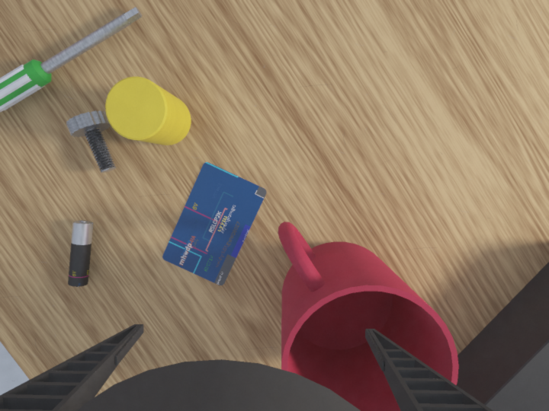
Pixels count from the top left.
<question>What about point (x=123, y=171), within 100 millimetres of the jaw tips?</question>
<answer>No</answer>
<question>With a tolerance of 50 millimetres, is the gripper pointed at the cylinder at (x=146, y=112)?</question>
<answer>No</answer>
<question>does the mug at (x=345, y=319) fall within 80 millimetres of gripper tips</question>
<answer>No</answer>
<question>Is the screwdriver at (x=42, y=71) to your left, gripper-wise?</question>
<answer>Yes</answer>
